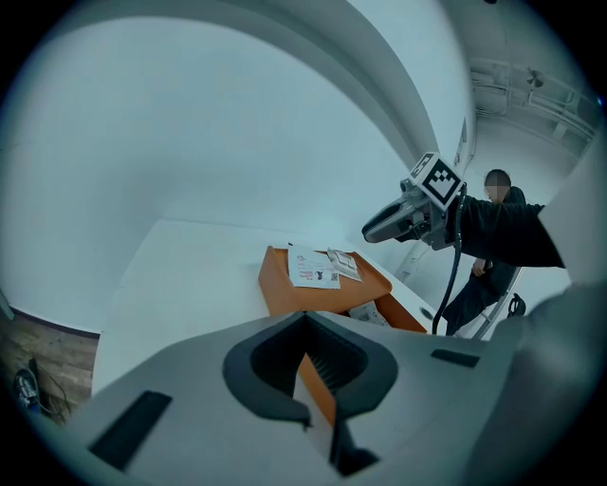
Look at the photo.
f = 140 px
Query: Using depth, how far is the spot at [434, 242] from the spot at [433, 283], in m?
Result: 1.766
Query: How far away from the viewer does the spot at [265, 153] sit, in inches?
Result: 14.8
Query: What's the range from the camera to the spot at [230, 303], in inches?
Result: 8.2
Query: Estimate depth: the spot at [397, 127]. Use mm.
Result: 558
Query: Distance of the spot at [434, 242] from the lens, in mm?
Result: 202
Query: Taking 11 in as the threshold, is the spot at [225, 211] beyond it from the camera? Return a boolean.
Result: True
